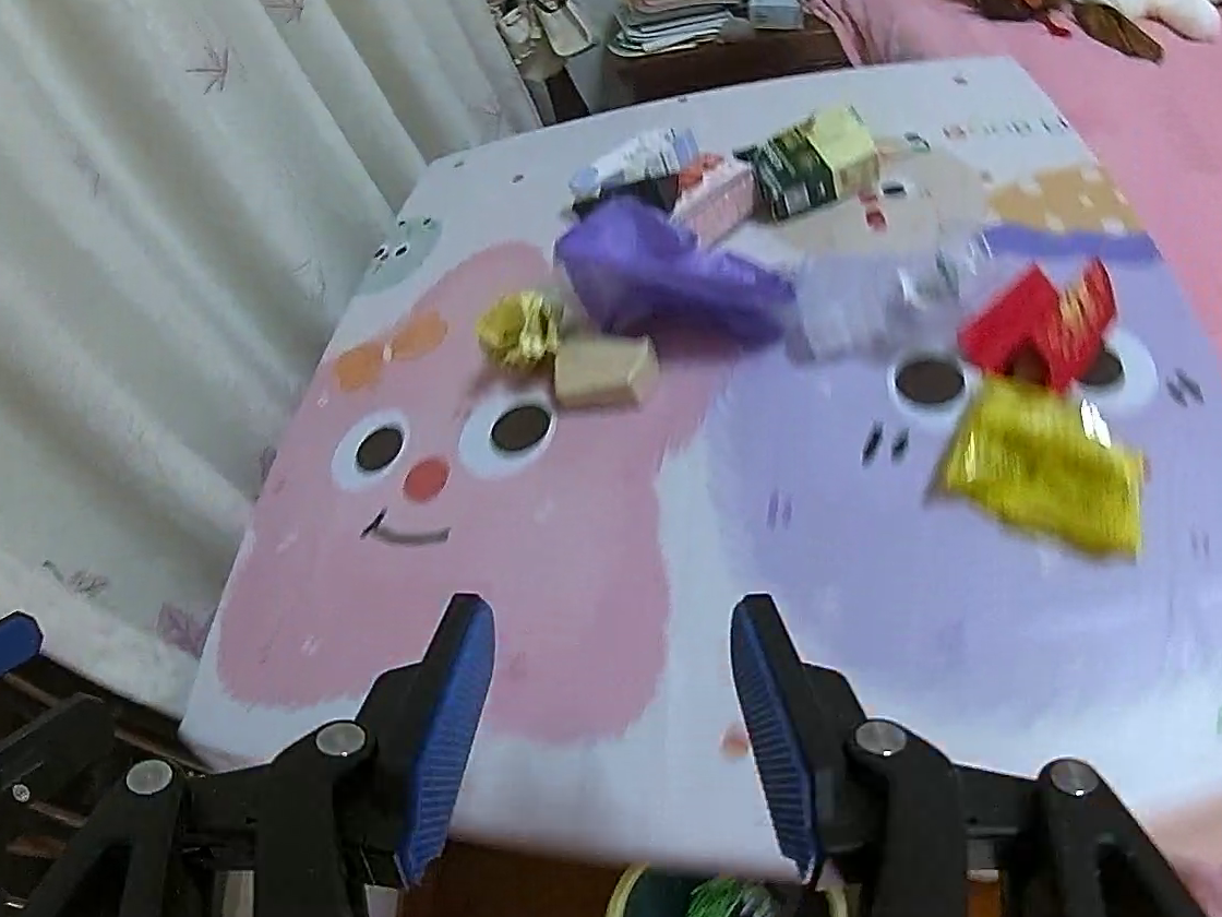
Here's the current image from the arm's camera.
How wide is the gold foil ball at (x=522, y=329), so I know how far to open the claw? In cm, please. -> 5.2
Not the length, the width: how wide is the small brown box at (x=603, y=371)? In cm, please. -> 4.3
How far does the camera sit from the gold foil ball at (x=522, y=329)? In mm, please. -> 413
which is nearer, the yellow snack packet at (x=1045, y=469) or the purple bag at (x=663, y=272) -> yellow snack packet
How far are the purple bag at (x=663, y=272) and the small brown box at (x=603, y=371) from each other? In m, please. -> 0.069
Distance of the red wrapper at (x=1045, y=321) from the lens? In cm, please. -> 27.7
